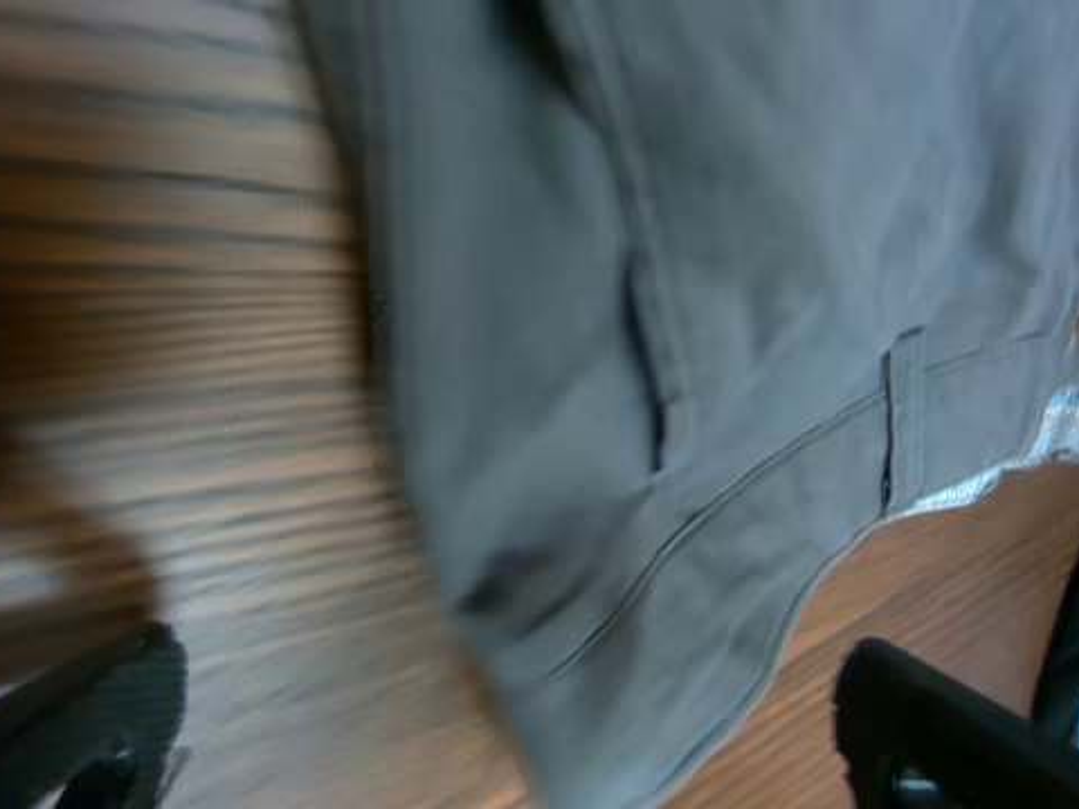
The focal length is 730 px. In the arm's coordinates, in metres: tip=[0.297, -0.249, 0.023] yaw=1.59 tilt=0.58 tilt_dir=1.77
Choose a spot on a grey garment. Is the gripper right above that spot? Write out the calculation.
Grey garment: pixel (778, 228)
Where the gripper would land: (399, 547)
Error right in the image ≈ 0.079 m
Error up in the image ≈ 0.049 m
Image right, in the arm's axes = (cos(yaw), sin(yaw)) = (cos(1.59), sin(1.59)) = (-0.019, 1.000)
Image up, in the arm's axes = (-sin(yaw), cos(yaw)) = (-1.000, -0.019)
Move = error right × image right + error up × image up = 0.079 × (-0.019, 1.000) + 0.049 × (-1.000, -0.019) = (-0.051, 0.078) m
Goal = tip + move = (0.297, -0.249) + (-0.051, 0.078) = (0.246, -0.171) m
Length of the move = √((-0.051)² + 0.078²) = 0.093 m
Lined up (within 0.02 m)? 0.093 ≥ 0.02, so no
